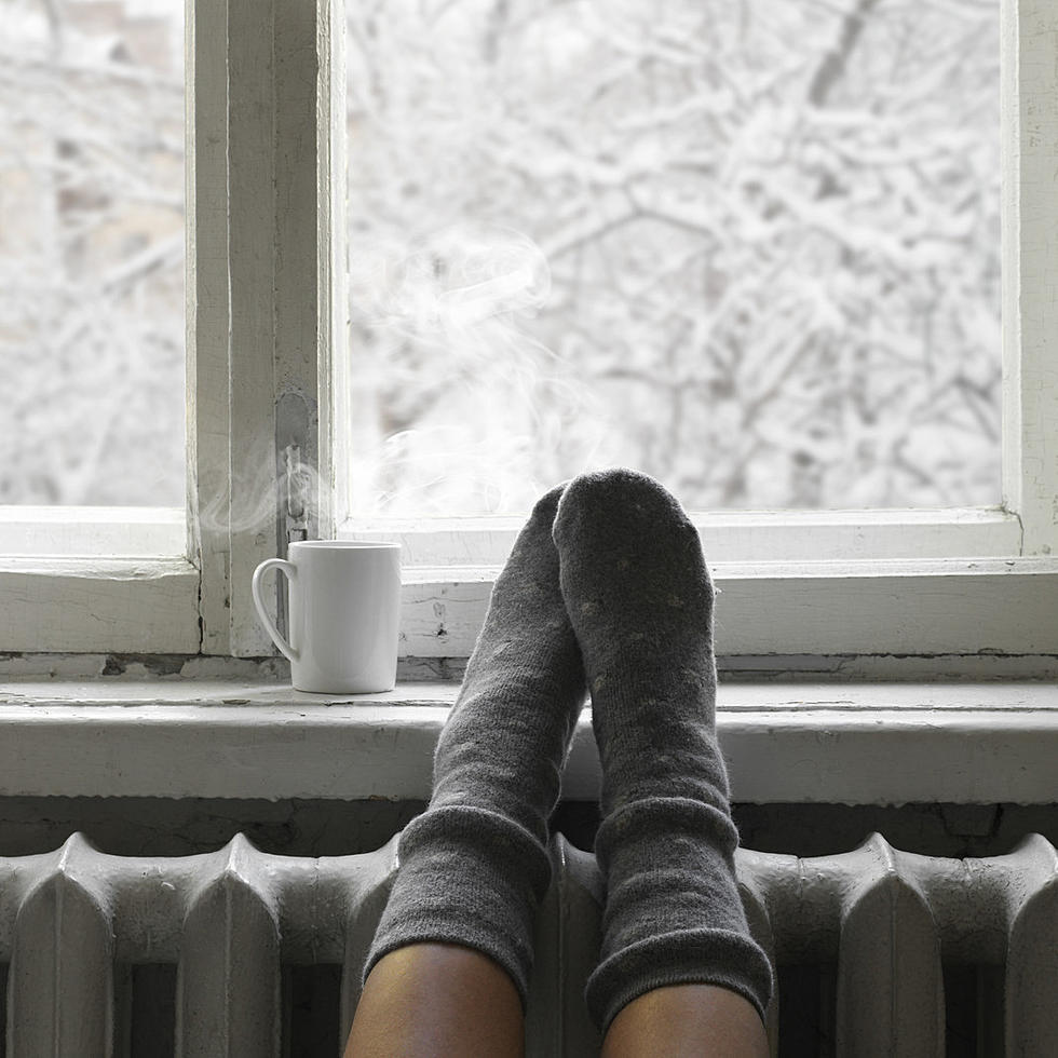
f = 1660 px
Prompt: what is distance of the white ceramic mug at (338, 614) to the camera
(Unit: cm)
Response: 105.5 cm, roughly.

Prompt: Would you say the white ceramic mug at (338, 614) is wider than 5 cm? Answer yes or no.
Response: yes

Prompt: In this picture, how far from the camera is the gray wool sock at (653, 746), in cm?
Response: The gray wool sock at (653, 746) sits about 97.3 cm away.

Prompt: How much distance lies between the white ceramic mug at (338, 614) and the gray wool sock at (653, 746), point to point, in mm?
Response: I get 223 mm.

